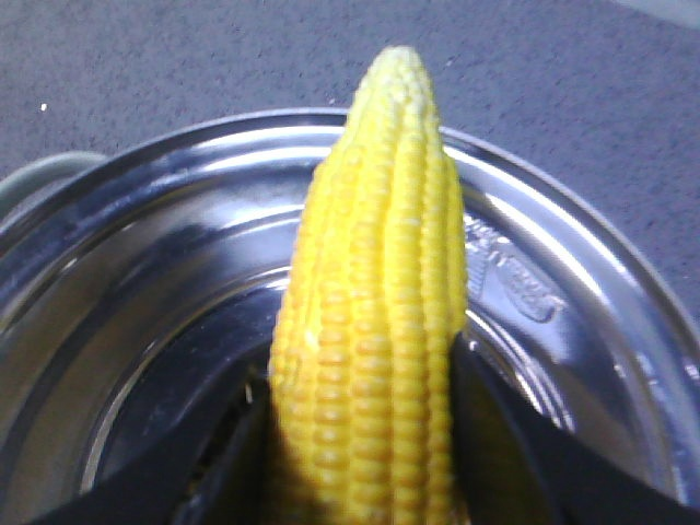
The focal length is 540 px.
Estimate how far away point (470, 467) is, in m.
0.073
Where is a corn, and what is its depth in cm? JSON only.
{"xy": [370, 319], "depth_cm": 9.9}
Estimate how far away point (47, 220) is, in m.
0.188
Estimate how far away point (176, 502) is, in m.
0.064
